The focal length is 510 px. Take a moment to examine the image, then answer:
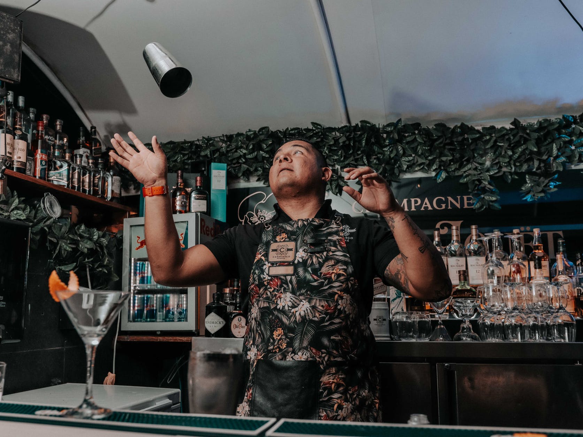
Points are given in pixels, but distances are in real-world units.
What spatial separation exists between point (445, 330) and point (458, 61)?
1771mm

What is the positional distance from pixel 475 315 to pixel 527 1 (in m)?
1.80

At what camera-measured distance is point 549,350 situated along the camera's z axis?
2.14 metres

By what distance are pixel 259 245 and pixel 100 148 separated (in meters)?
2.44

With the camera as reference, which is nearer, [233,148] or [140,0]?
[140,0]

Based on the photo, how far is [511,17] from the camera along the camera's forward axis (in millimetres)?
3006

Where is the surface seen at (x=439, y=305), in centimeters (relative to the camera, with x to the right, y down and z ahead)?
(73, 43, 253)

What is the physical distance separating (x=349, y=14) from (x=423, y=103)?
2.88 feet

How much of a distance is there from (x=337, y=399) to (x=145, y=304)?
92.3 inches

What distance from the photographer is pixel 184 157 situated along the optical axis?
13.2ft

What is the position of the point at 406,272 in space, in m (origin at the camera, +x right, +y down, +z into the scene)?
(0.37, 0.17, 1.66)

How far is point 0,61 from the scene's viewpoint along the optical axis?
2.49 metres

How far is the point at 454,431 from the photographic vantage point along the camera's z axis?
72 cm

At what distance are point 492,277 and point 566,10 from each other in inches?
63.4

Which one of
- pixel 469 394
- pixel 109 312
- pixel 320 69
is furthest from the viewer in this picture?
pixel 320 69

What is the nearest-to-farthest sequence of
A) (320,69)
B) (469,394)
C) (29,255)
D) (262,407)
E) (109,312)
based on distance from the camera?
(109,312)
(262,407)
(469,394)
(29,255)
(320,69)

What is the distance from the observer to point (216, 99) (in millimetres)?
3785

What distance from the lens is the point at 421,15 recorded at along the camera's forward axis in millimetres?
3046

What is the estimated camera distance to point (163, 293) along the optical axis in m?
3.59

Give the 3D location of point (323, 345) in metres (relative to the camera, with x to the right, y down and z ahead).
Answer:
(0.10, 0.41, 1.64)

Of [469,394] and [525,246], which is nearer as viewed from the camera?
[469,394]

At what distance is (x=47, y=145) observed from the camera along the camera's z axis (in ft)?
10.2

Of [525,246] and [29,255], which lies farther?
[525,246]
